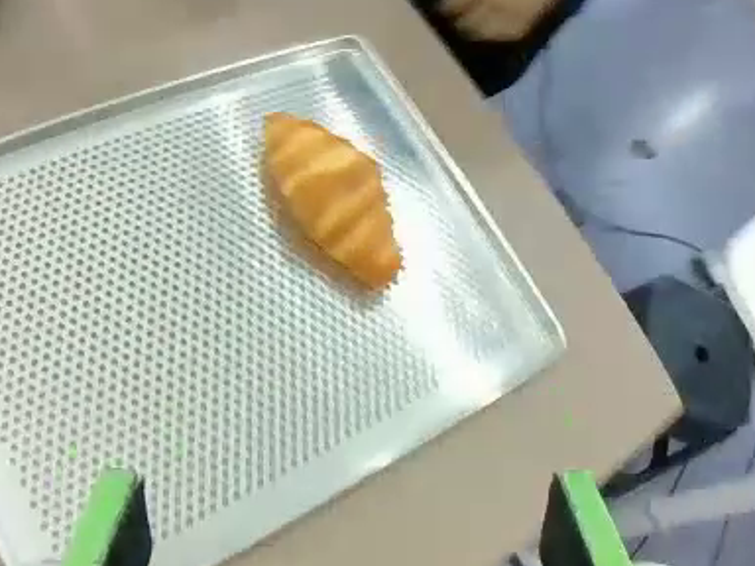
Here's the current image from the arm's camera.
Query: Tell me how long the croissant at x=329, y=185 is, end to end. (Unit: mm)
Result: approximately 125 mm
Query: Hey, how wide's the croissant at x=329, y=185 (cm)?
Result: approximately 6.5 cm
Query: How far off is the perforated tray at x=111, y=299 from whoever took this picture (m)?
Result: approximately 0.435 m
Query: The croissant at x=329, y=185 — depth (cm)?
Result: approximately 46.3 cm
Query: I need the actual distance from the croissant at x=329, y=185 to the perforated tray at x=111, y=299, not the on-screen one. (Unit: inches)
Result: approximately 6.3 in
